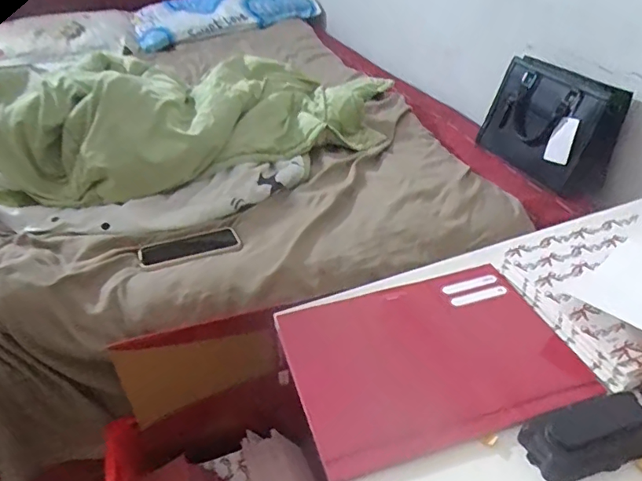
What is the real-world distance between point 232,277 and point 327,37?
4.598 feet

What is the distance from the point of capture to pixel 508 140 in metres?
1.033

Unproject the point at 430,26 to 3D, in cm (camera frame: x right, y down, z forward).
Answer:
(30.9, -60.9, 142.1)

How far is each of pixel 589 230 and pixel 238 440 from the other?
62.8 centimetres

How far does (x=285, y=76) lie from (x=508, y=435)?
1013 millimetres

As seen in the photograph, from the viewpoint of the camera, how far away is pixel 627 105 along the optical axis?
890mm

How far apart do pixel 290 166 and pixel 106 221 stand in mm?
367

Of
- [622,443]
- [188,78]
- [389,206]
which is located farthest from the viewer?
[188,78]

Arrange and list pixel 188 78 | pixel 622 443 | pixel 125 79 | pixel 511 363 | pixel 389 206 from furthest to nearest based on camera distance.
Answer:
1. pixel 188 78
2. pixel 125 79
3. pixel 389 206
4. pixel 511 363
5. pixel 622 443

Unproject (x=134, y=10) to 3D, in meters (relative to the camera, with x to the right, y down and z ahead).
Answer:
(-0.642, -0.793, 1.694)

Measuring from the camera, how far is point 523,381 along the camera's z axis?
49.2 centimetres

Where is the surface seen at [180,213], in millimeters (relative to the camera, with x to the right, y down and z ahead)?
(-255, -50, 884)

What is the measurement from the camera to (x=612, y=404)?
1.384ft

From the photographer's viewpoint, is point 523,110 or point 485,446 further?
point 523,110

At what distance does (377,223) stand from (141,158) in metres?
0.450

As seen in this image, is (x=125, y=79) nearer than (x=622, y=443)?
No

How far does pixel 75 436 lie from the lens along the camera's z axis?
0.731 metres

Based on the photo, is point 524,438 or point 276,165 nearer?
point 524,438

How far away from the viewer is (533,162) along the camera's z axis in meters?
0.980

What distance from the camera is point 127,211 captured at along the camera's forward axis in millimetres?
880

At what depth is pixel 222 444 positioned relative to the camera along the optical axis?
0.824 m

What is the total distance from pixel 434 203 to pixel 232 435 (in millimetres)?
533

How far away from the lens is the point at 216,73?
41.80 inches
